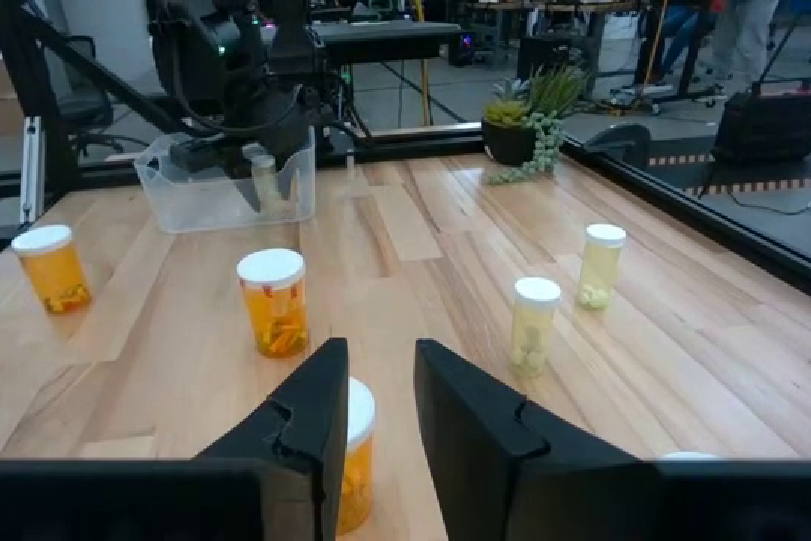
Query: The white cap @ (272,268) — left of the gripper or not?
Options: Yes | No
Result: Yes
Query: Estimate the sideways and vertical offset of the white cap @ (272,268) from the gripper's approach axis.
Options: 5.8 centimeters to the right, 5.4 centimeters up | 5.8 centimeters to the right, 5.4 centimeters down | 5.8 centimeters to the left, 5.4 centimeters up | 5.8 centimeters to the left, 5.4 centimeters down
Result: 5.8 centimeters to the left, 5.4 centimeters down
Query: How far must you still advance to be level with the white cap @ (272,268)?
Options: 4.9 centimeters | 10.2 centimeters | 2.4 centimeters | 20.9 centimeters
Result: 20.9 centimeters
